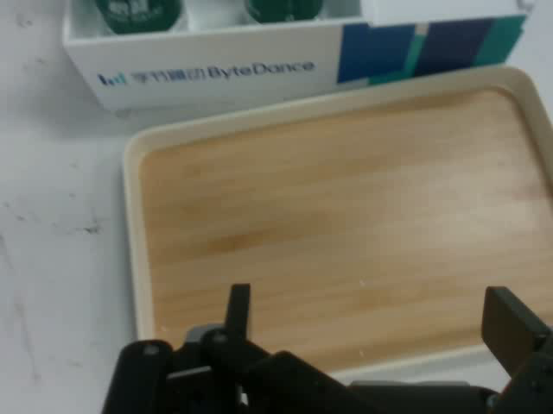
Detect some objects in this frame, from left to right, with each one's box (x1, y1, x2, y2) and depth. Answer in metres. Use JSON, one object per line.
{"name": "white box", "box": [63, 0, 524, 116], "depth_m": 0.359}
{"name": "wooden tray", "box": [125, 67, 553, 370], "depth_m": 0.363}

